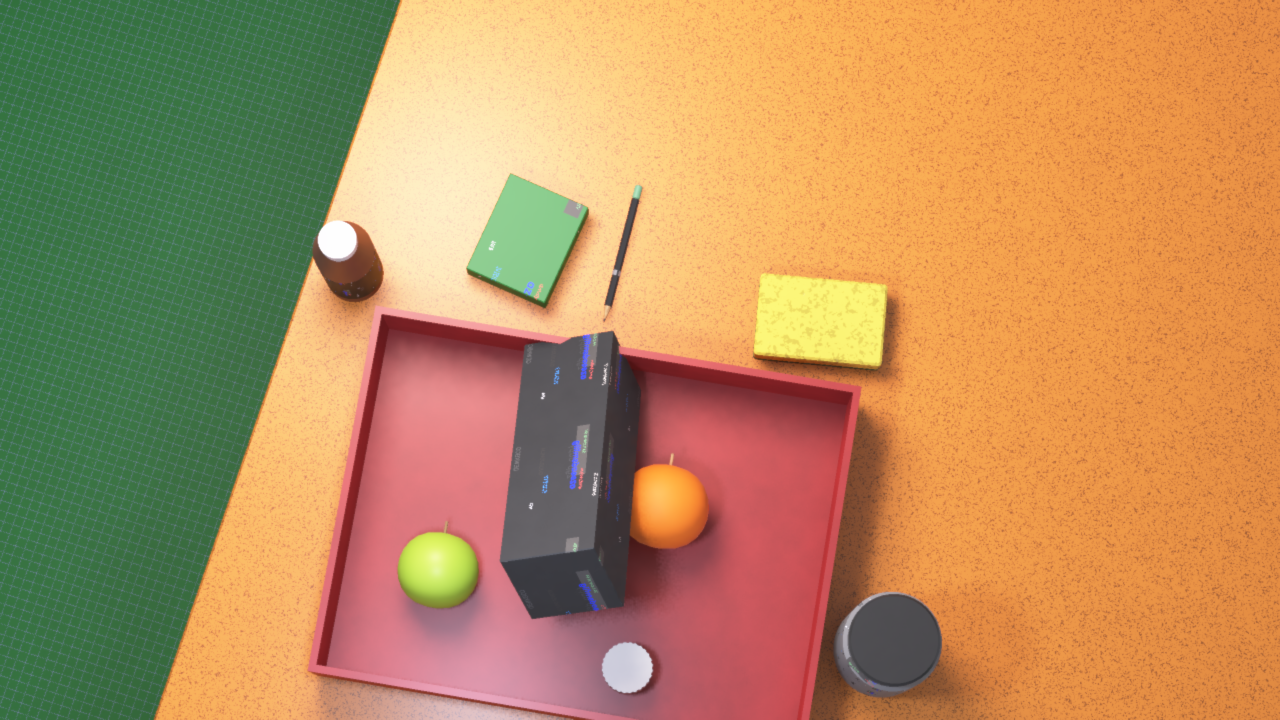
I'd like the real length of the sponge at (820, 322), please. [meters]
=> 0.11 metres
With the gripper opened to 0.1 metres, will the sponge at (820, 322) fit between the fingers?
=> Yes
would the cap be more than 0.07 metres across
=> No
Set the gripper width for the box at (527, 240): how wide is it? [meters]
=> 0.07 metres
